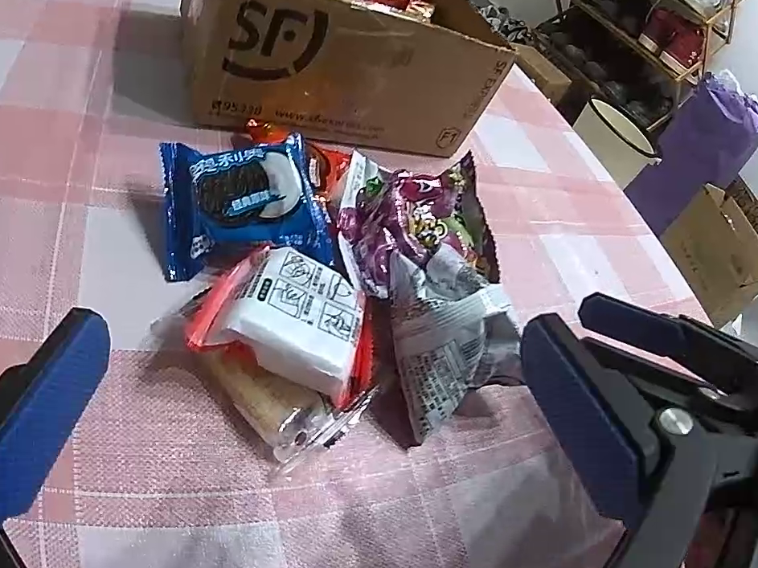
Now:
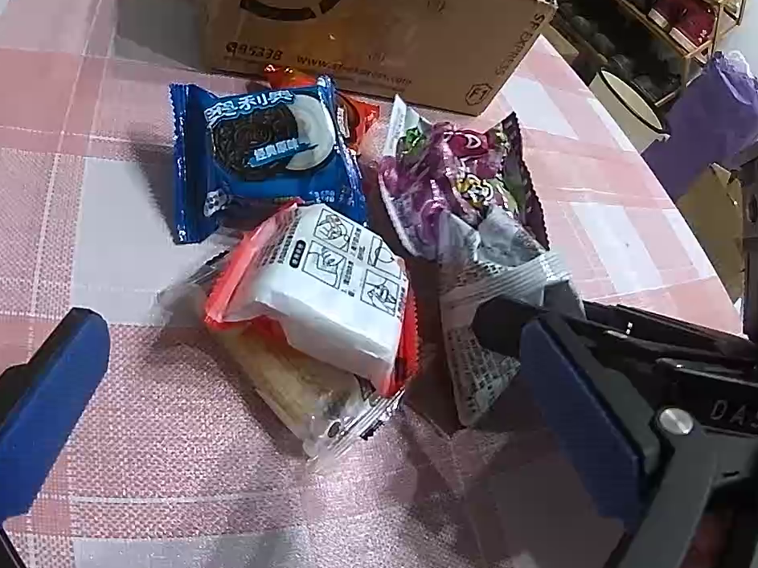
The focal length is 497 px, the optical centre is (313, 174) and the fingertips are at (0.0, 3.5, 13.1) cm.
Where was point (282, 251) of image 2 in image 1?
[252, 287]
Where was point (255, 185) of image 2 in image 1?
[233, 231]
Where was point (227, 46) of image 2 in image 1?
[212, 104]
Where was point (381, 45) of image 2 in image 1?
[353, 98]
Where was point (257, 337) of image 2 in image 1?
[234, 360]
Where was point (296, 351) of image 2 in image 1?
[265, 371]
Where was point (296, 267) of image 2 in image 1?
[262, 300]
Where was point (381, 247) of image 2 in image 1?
[340, 283]
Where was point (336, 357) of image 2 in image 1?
[299, 375]
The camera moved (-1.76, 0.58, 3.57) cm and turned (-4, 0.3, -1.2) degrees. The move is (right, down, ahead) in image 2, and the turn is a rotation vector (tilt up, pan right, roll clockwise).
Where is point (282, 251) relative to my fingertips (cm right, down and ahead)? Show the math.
In image 1: (252, 287)
Lens distortion: small
Corrected for the turn = (252, 287) rotated by (4, -0.3, 1.2) degrees = (248, 250)
Shift in x = 248 - 282 = -34 px
Pixels from centre = 248 - 313 = -65 px
Depth = (focal length × move right - pixels from centre × move ahead) / shift = (497 × (-1.76) - (-65) × 3.57) / (-34) = (-874.72 - (-232.05)) / (-34) = -642.67 / (-34) = 18.9 cm
Right of the camera = (x - centre x) × depth / focal length = (282 - 313) × 18.9 / 497 = -1.2 cm
Down from the camera = (y - centre y) × depth / focal length = (251 - 174) × 18.9 / 497 = 2.9 cm
Offset = (right, down, depth) - fingertips = (-1.2, 2.9, 18.9) - (0.0, 3.5, 13.1) = (-1.2, -0.6, 5.8) cm
Between the fingers? no
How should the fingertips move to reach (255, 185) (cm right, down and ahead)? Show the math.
In image 1: (233, 231)
Lens distortion: small
Corrected for the turn = (233, 231) rotated by (4, -0.3, 1.2) degrees = (230, 194)
Shift in x = 230 - 255 = -25 px
Pixels from centre = 230 - 313 = -83 px
Depth = (focal length × move right - pixels from centre × move ahead) / shift = (497 × (-1.76) - (-83) × 3.57) / (-25) = (-874.72 - (-296.31)) / (-25) = -578.41 / (-25) = 23.1 cm
Right of the camera = (x - centre x) × depth / focal length = (255 - 313) × 23.1 / 497 = -2.7 cm
Down from the camera = (y - centre y) × depth / focal length = (185 - 174) × 23.1 / 497 = 0.5 cm
Offset = (right, down, depth) - fingertips = (-2.7, 0.5, 23.1) - (0.0, 3.5, 13.1) = (-2.7, -3.0, 10.0) cm
Between the fingers? no
